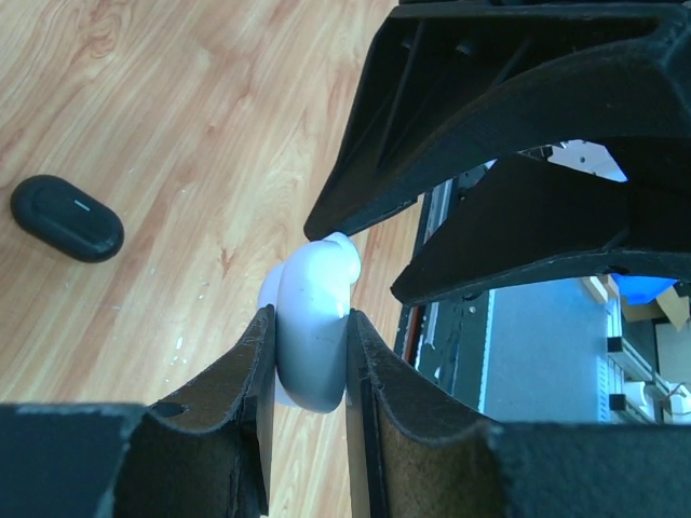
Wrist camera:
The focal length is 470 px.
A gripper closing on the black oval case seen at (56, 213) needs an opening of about 1.5in.
